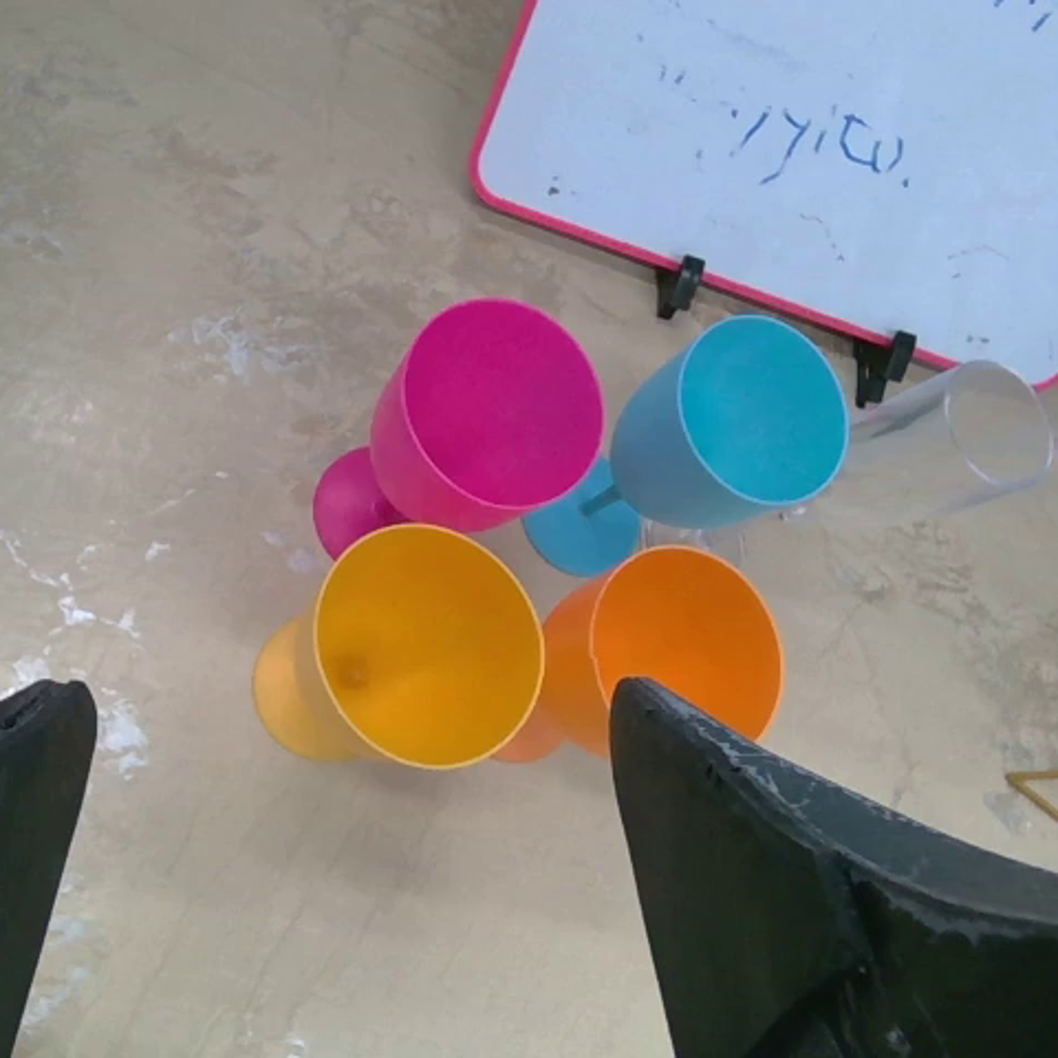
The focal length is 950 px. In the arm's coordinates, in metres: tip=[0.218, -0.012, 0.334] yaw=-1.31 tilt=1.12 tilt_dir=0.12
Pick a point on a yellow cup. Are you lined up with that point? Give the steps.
Yellow cup: pixel (400, 673)
Spot straight below the gripper: (185, 768)
Gap right in the image ~ 0.086 m
Gap up in the image ~ 0.040 m
Image right, in the arm's axes = (cos(yaw), sin(yaw)) = (cos(-1.31), sin(-1.31)) = (0.258, -0.966)
Image up, in the arm's axes = (-sin(yaw), cos(yaw)) = (0.966, 0.258)
Move = gap right * image right + gap up * image up = 0.086 * (0.258, -0.966) + 0.040 * (0.966, 0.258) = (0.061, -0.073) m
Goal = tip + move = (0.218, -0.012) + (0.061, -0.073) = (0.279, -0.085) m
Length of the move = sqrt(0.061**2 + (-0.073)**2) = 0.095 m
Lined up (within 0.02 m)? 0.095 >= 0.02, so no
